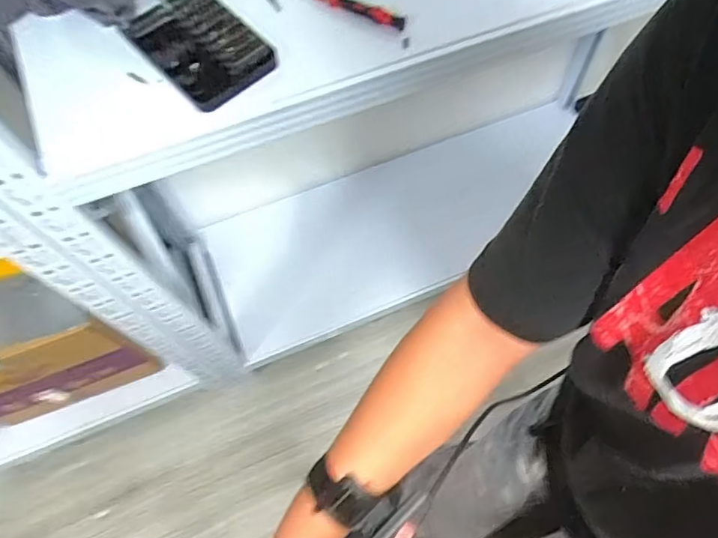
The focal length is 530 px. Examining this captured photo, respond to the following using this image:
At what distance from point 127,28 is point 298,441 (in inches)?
38.07

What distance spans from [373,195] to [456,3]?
1.716 feet

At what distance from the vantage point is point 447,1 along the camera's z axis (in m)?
1.201

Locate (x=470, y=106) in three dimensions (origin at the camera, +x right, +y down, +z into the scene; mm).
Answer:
(288, -415, 1358)

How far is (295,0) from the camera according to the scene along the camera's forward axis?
0.626m

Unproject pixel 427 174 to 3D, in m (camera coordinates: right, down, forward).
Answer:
(0.198, -0.268, 1.506)

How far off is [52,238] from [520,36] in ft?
2.005

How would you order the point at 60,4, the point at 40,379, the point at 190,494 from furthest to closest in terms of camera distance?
the point at 190,494, the point at 40,379, the point at 60,4

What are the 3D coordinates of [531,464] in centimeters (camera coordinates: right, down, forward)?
(18.1, 20.5, 53.4)

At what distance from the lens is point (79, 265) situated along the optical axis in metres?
0.720

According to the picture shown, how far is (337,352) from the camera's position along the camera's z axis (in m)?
1.393

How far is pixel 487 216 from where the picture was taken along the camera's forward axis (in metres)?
1.655

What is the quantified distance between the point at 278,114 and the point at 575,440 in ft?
1.476

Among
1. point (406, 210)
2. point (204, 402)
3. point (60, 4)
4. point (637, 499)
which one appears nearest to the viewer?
point (637, 499)

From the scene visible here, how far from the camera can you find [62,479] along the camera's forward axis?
1.363 m

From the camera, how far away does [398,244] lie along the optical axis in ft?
5.217

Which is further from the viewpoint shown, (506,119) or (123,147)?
(506,119)

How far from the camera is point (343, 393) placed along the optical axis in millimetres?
1343

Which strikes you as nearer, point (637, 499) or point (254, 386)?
point (637, 499)

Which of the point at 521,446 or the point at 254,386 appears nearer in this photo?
the point at 521,446

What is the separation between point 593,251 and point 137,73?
537 mm

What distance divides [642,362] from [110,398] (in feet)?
4.015

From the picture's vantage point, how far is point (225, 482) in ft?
4.163
